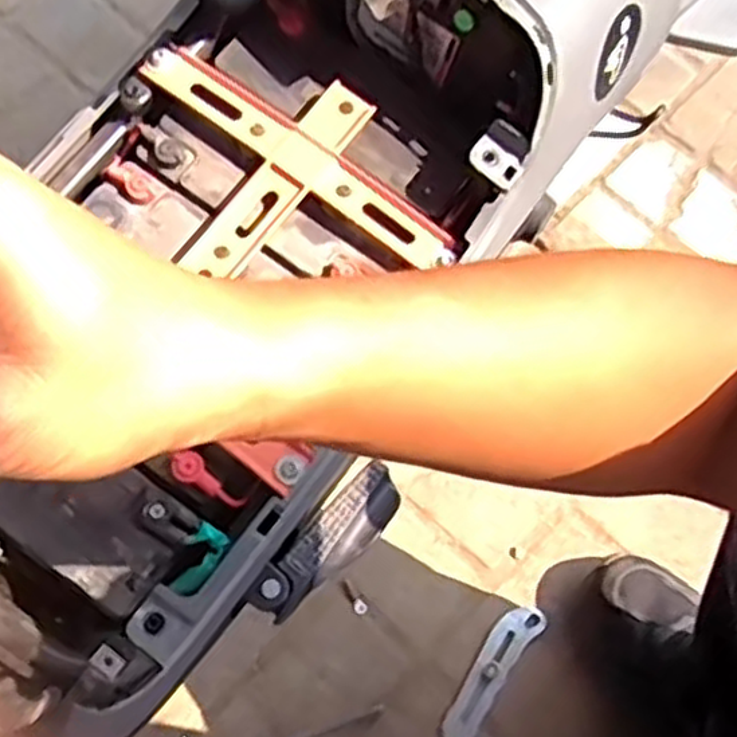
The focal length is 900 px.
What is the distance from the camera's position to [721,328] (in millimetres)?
318

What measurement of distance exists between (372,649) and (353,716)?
2.33 inches

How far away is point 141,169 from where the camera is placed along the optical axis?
0.559 meters

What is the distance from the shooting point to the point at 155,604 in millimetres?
467

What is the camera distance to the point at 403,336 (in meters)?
0.255

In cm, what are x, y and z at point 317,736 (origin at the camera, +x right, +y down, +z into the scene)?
(-4.4, 31.0, 71.7)

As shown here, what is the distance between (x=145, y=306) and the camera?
204 millimetres

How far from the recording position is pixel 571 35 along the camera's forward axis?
2.216 feet

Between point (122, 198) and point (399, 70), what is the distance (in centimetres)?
19.4

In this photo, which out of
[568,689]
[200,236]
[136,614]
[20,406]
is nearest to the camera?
[20,406]

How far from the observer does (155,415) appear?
0.208 metres

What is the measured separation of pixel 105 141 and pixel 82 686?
0.333 metres

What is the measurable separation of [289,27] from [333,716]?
52.3 cm

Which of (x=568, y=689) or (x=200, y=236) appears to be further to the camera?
(x=568, y=689)

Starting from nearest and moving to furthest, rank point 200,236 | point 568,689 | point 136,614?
point 136,614, point 200,236, point 568,689

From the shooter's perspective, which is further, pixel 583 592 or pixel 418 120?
pixel 583 592

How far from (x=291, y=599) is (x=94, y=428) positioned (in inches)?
14.80

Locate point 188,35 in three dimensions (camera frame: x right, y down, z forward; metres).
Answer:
(-0.119, -0.211, 0.606)

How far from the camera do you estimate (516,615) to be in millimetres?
770

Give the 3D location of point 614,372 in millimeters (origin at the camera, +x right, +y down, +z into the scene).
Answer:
(77, 3, 295)

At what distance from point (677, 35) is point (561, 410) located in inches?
22.26

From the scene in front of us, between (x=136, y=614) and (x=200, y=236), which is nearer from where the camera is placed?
(x=136, y=614)

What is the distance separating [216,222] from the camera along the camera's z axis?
55.7cm
